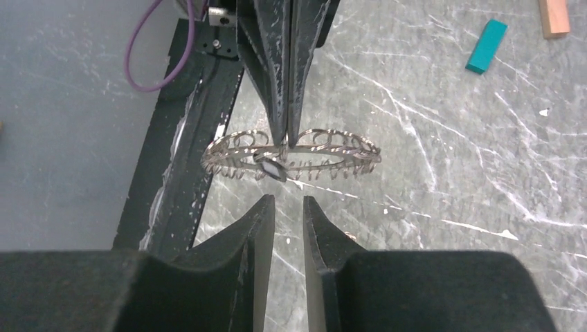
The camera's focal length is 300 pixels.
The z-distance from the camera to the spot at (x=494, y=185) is 41.0 centimetres.
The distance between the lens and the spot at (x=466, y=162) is 41.8 centimetres.
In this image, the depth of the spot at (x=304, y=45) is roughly 15.2 centimetres.
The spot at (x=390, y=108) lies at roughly 43.7 centimetres from the camera.
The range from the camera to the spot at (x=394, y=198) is 42.1 centimetres.
